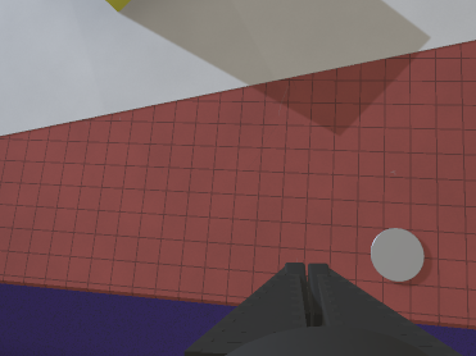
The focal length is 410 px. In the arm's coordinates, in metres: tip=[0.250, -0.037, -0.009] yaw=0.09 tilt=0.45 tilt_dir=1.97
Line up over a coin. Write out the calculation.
Coin: at (397, 254)
Spot straight below the gripper: (315, 268)
Gap right in the image ≈ 0.038 m
Gap up in the image ≈ 0.007 m
Image right, in the arm's axes = (cos(yaw), sin(yaw)) = (cos(0.09), sin(0.09)) = (0.996, 0.090)
Image up, in the arm's axes = (-sin(yaw), cos(yaw)) = (-0.090, 0.996)
Move = gap right × image right + gap up × image up = 0.038 × (0.996, 0.090) + 0.007 × (-0.090, 0.996) = (0.037, 0.010) m
New position = tip + move = (0.250, -0.037) + (0.037, 0.010) = (0.287, -0.027) m
Distance to move = √(0.037² + 0.010²) = 0.038 m
Lined up before moving (within 0.02 m)? 0.038 ≥ 0.02, so no
